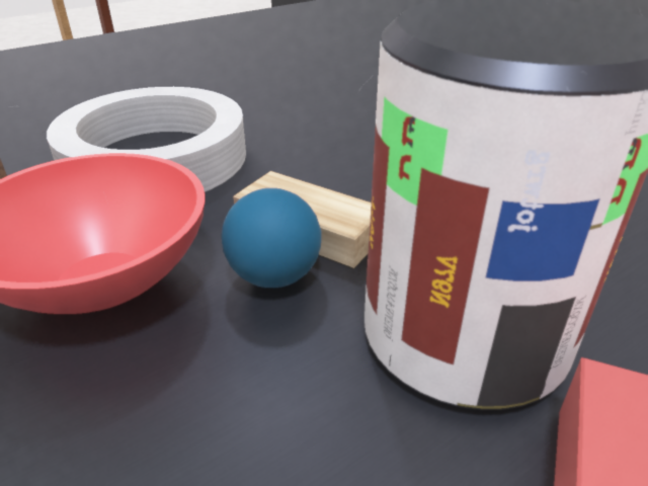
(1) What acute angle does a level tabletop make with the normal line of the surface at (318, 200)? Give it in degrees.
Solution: 90
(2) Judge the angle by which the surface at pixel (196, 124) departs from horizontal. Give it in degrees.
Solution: 90
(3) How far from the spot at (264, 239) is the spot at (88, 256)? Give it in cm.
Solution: 9
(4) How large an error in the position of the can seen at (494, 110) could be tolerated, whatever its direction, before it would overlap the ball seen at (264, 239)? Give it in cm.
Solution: 2
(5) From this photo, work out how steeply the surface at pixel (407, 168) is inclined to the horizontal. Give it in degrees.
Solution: 90
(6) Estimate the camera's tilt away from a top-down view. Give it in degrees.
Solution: 54
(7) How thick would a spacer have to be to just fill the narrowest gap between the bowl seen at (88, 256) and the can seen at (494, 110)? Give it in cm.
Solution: 6
